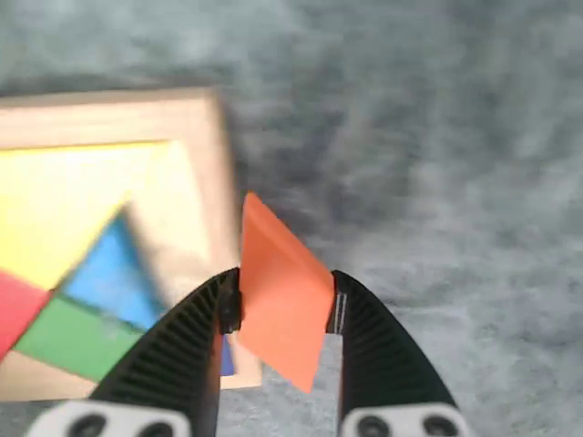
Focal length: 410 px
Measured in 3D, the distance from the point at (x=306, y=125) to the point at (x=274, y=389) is 129 millimeters.
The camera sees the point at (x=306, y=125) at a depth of 111 millimeters.
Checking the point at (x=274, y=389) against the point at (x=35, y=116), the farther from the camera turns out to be the point at (x=274, y=389).
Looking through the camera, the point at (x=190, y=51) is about 100 millimeters away.
